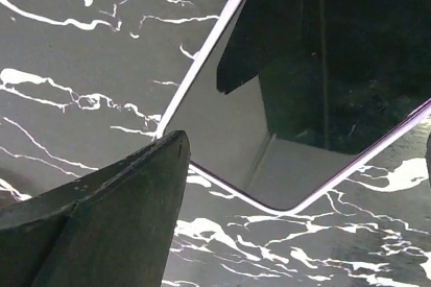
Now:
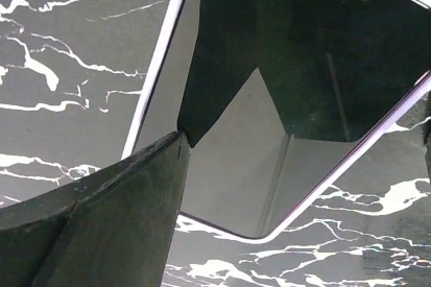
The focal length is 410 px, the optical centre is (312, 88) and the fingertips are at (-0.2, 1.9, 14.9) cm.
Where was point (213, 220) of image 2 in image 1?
[222, 176]
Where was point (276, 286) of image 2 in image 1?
[258, 256]
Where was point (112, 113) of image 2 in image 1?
[141, 40]
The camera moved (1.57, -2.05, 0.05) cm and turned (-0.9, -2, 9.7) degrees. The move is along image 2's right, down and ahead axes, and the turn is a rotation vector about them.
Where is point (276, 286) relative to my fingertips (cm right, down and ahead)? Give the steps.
Match in image 1: (258, 256)
Lens distortion: small
Without the rotation = (258, 256) rotated by (0.9, 2, -9.7) degrees = (301, 254)
Shift in y = 254 - 286 = -32 px
Pixels from centre = 254 - 88 = 166 px
Depth = (focal length · move down - pixels from centre · move ahead) / shift = (410 · (-2.05) - 166 · 0.05) / (-32) = (-840.5 - 8.3) / (-32) = -848.8 / (-32) = 26.5 cm
Right of the camera = (x - centre x) · depth / focal length = (276 - 312) · 26.5 / 410 = -2.3 cm
Down from the camera = (y - centre y) · depth / focal length = (286 - 88) · 26.5 / 410 = 12.8 cm
From the fingertips = (right, down, depth) - fingertips = (-2.3, 12.8, 26.5) - (-0.2, 1.9, 14.9) = (-2.1, 10.9, 11.6) cm
Would the fingertips close on that exact spot? no
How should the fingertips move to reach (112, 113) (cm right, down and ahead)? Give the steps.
Match in image 1: (141, 40)
Lens distortion: small
Without the rotation = (141, 40) rotated by (0.9, 2, -9.7) degrees = (151, 62)
Shift in y = 62 - 113 = -51 px
Pixels from centre = 62 - 88 = -26 px
Depth = (focal length · move down - pixels from centre · move ahead) / shift = (410 · (-2.05) - (-26) · 0.05) / (-51) = (-840.5 - (-1.3)) / (-51) = -839.2 / (-51) = 16.5 cm
Right of the camera = (x - centre x) · depth / focal length = (112 - 312) · 16.5 / 410 = -8.0 cm
Down from the camera = (y - centre y) · depth / focal length = (113 - 88) · 16.5 / 410 = 1.0 cm
From the fingertips = (right, down, depth) - fingertips = (-8.0, 1.0, 16.5) - (-0.2, 1.9, 14.9) = (-7.8, -0.9, 1.6) cm
Would the fingertips close on that exact spot? no
